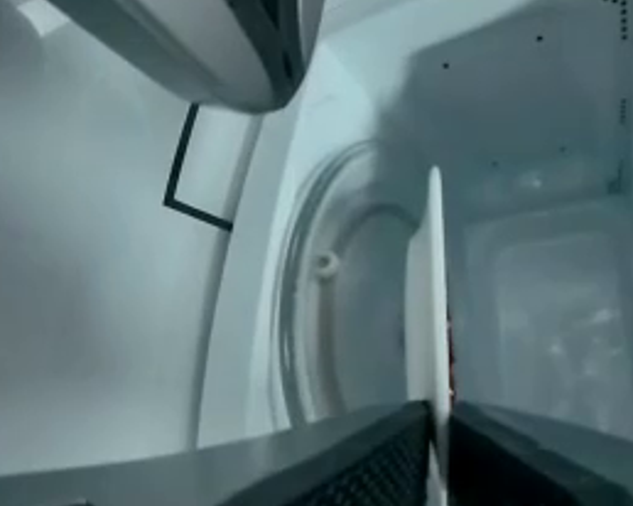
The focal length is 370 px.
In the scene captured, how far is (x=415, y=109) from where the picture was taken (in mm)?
244

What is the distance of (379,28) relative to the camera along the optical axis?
0.183m

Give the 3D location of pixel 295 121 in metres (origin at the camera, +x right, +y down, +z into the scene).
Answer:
(-0.012, -0.065, 0.183)

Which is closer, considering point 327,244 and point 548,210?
point 327,244

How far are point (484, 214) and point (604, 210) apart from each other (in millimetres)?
124

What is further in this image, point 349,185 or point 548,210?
point 548,210

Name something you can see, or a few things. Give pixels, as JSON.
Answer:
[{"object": "plate", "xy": [433, 291]}, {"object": "glass turntable", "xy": [332, 300]}]

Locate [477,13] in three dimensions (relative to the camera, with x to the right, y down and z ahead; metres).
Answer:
(0.077, -0.127, 0.157)

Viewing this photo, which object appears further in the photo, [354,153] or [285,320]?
[354,153]

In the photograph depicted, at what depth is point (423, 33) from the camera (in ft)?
0.588

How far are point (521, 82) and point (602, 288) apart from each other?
0.678ft

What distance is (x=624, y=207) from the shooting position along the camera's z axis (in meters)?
0.260

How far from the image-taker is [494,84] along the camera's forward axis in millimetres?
207

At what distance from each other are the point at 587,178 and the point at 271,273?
0.966 feet

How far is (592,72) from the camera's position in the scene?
17.0cm

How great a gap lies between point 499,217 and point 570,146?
0.377ft

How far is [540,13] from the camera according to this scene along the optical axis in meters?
0.144

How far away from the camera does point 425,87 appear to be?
222mm
